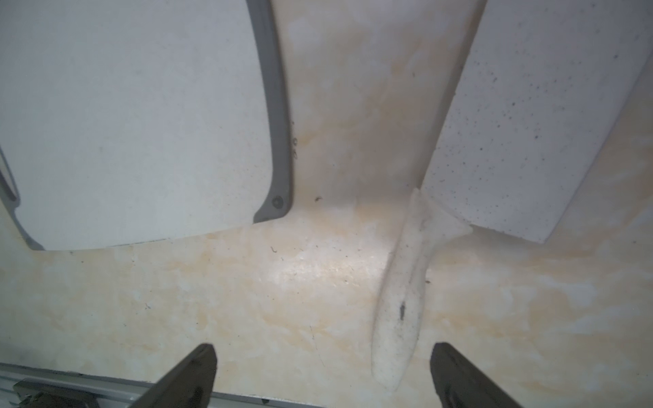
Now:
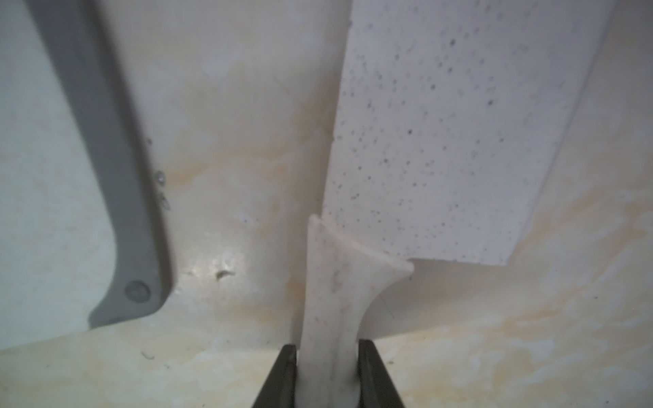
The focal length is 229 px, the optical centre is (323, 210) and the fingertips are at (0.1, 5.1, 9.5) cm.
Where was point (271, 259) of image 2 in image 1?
[345, 190]
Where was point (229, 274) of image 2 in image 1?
[321, 199]
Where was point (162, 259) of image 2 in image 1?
[290, 186]
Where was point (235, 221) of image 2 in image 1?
[328, 165]
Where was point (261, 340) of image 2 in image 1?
[336, 248]
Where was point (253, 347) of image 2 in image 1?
[330, 253]
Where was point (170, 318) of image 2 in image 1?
[288, 224]
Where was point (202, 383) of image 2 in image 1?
[299, 275]
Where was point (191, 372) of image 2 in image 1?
[294, 266]
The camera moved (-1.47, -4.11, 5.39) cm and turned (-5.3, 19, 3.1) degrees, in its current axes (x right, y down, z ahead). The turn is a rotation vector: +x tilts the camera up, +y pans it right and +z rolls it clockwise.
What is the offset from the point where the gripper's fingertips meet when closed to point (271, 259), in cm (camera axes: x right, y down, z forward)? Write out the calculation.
Same point in image 1: (345, 190)
Lens distortion: small
With the camera's turn undone = (345, 190) rotated by (5.3, -19, -3.1) degrees = (266, 168)
Shift in y = 168 − 259 = -91 px
Pixels from centre = 168 − 210 = -42 px
Depth = (focal length × move down − pixels from centre × move ahead) / shift = (229 × (-4.11) − (-42) × 5.39) / (-91) = (-941.19 − (-226.38)) / (-91) = -714.81 / (-91) = 7.9 cm
Right of the camera = (x − centre x) × depth / focal length = (271 − 323) × 7.9 / 229 = -1.8 cm
Down from the camera = (y − centre y) × depth / focal length = (259 − 210) × 7.9 / 229 = 1.7 cm
From the fingertips = (right, down, depth) − fingertips = (-1.8, 1.7, 7.9) − (0.1, 5.1, 9.5) = (-1.9, -3.4, -1.6) cm
Between the fingers? no
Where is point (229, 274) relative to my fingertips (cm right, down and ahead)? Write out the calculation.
Same point in image 1: (321, 199)
Lens distortion: small
With the camera's turn undone = (321, 199) rotated by (5.3, -19, -3.1) degrees = (240, 178)
Shift in y = 178 − 274 = -96 px
Pixels from centre = 178 − 210 = -32 px
Depth = (focal length × move down − pixels from centre × move ahead) / shift = (229 × (-4.11) − (-32) × 5.39) / (-96) = (-941.19 − (-172.48)) / (-96) = -768.71 / (-96) = 8.0 cm
Right of the camera = (x − centre x) × depth / focal length = (229 − 323) × 8.0 / 229 = -3.3 cm
Down from the camera = (y − centre y) × depth / focal length = (274 − 210) × 8.0 / 229 = 2.2 cm
From the fingertips = (right, down, depth) − fingertips = (-3.3, 2.2, 8.0) − (0.1, 5.1, 9.5) = (-3.4, -2.9, -1.5) cm
Between the fingers? no
